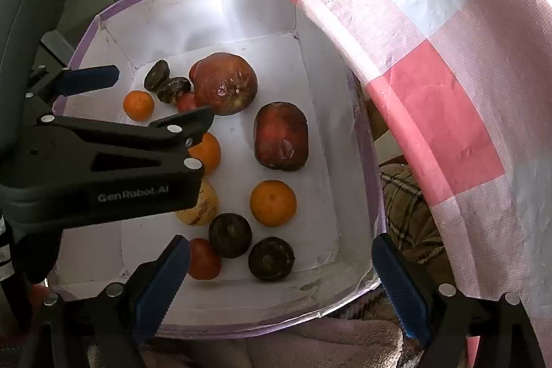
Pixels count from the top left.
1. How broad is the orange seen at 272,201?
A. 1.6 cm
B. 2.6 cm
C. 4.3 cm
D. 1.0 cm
C
